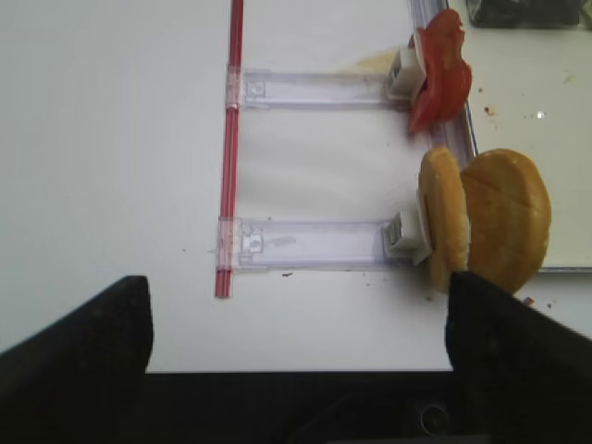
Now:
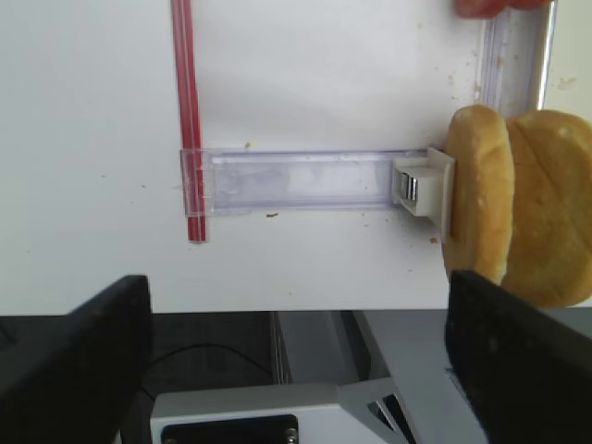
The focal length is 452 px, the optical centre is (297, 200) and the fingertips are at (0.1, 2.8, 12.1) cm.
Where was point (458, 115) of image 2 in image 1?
[422, 159]
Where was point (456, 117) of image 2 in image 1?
[421, 162]
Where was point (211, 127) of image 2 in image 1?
[243, 206]
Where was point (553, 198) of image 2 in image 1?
[495, 194]
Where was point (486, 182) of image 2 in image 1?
[443, 177]
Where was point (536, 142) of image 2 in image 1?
[475, 172]
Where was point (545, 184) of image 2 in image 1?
[488, 190]
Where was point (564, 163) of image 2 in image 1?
[496, 169]
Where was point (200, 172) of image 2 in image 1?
[231, 233]
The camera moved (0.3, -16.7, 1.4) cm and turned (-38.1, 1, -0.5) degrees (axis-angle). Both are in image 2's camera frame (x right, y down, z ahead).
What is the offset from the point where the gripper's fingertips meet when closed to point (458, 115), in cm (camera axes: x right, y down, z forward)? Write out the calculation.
In image 1: (422, 159)
Lens distortion: small
Corrected for the turn = (422, 159) rotated by (38.1, -1, 0.5) degrees = (459, -222)
Disparity in y = -222 - 115 = -337 px
Pixels from centre = -222 - 200 = -422 px
Depth = (focal length * move down - pixels from centre * move ahead) / disparity = (452 * (-16.7) - (-422) * 1.4) / (-337) = (-7548.4 - (-590.8)) / (-337) = -6957.6 / (-337) = 20.6 cm
Right of the camera = (x - centre x) * depth / focal length = (458 - 297) * 20.6 / 452 = 7.3 cm
Down from the camera = (y - centre y) * depth / focal length = (115 - 200) * 20.6 / 452 = -3.9 cm
Offset = (right, down, depth) - fingertips = (7.3, -3.9, 20.6) - (0.1, 2.8, 12.1) = (7.2, -6.7, 8.5) cm
Would the fingertips close on that exact spot? no
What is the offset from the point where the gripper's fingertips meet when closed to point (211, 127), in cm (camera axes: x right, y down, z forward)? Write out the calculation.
In image 1: (243, 206)
Lens distortion: small
Corrected for the turn = (243, 206) rotated by (38.1, -1, 0.5) degrees = (221, -146)
Disparity in y = -146 - 127 = -273 px
Pixels from centre = -146 - 200 = -346 px
Depth = (focal length * move down - pixels from centre * move ahead) / disparity = (452 * (-16.7) - (-346) * 1.4) / (-273) = (-7548.4 - (-484.4)) / (-273) = -7064 / (-273) = 25.9 cm
Right of the camera = (x - centre x) * depth / focal length = (211 - 297) * 25.9 / 452 = -4.9 cm
Down from the camera = (y - centre y) * depth / focal length = (127 - 200) * 25.9 / 452 = -4.2 cm
Offset = (right, down, depth) - fingertips = (-4.9, -4.2, 25.9) - (0.1, 2.8, 12.1) = (-5.0, -7.0, 13.8) cm
Would the fingertips close on that exact spot? no
